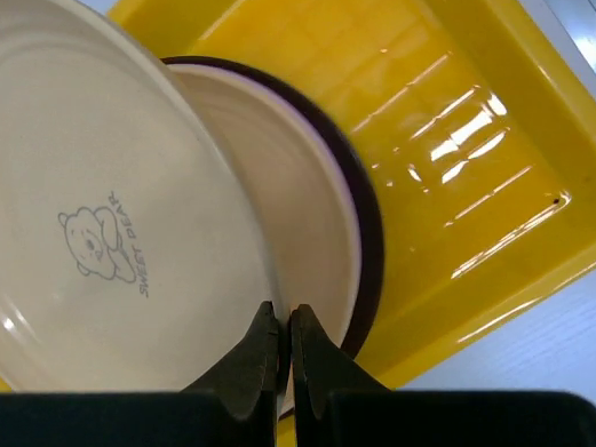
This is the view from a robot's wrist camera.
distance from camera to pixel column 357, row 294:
22.5 centimeters
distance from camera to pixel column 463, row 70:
25.3 centimeters
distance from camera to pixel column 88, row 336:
19.0 centimeters
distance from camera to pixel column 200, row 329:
16.2 centimeters
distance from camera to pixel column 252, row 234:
13.6 centimeters
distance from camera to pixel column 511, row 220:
25.7 centimeters
